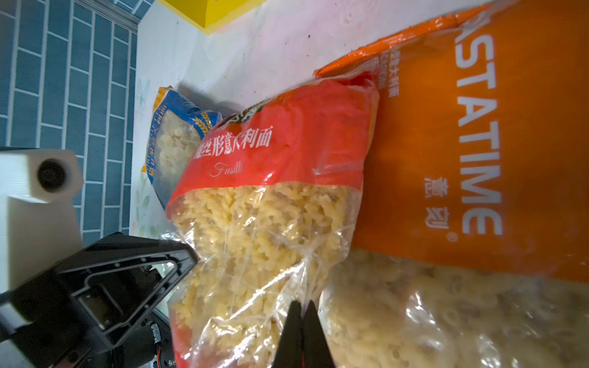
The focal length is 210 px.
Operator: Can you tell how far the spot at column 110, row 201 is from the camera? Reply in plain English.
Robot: Maybe 60.9 centimeters.
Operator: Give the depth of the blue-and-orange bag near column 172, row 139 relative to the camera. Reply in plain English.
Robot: 33.3 centimeters.
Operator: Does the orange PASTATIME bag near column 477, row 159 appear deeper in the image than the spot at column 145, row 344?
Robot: nope
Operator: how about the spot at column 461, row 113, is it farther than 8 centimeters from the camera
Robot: yep
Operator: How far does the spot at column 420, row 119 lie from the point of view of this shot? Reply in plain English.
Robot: Estimated at 12.2 centimeters.
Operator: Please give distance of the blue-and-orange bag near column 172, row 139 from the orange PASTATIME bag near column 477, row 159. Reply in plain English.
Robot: Looks like 37.8 centimeters.
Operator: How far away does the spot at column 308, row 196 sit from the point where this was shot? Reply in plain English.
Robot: It's roughly 11.7 centimeters from the lens.
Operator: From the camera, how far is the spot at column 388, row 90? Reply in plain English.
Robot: The camera is 13.6 centimeters from the spot at column 388, row 90.
